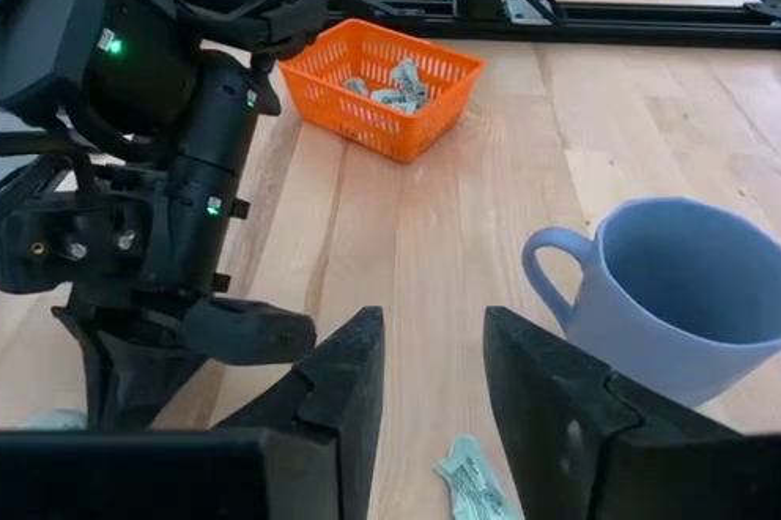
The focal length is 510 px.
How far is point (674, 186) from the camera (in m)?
0.409
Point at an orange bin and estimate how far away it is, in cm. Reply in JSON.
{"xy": [359, 49], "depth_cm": 49.8}
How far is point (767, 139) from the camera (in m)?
0.455
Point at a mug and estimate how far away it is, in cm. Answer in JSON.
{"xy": [692, 304], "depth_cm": 26.5}
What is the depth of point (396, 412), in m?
0.277
